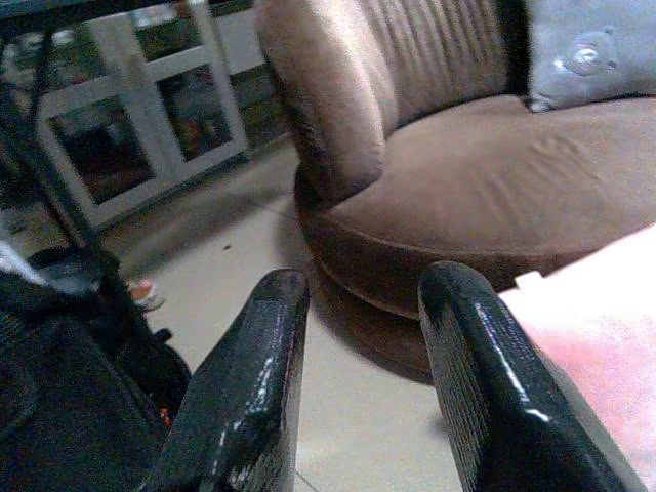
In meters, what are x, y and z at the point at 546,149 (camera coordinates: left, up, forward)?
(-0.327, 0.142, 0.630)

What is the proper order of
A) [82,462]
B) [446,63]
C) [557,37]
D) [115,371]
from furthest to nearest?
[446,63] → [557,37] → [115,371] → [82,462]

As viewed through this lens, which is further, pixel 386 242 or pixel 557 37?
pixel 557 37

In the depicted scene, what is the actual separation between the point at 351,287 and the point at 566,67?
0.546 metres

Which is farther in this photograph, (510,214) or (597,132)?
(597,132)

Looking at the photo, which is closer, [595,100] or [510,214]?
[510,214]

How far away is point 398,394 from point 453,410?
75.8cm

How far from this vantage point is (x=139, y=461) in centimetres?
49.2

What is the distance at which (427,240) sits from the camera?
22.83 inches

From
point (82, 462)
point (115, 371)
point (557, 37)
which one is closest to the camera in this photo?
point (82, 462)

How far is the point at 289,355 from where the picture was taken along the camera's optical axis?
65 millimetres

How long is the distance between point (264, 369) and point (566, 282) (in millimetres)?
506

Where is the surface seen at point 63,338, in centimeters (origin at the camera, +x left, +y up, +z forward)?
(45.1, -16.1, 69.0)

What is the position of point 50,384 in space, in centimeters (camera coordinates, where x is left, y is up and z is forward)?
(42.2, -21.3, 61.7)

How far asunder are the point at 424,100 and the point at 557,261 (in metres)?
0.498

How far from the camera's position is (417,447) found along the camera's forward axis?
69.5cm

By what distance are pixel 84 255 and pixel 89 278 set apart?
0.288 ft

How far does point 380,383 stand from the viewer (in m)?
0.810

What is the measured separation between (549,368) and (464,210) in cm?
54.6

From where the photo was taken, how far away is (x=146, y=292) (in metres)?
1.060

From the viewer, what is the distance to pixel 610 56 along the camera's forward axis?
714 millimetres

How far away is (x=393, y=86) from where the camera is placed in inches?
33.14

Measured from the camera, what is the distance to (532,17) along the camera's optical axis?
781 millimetres
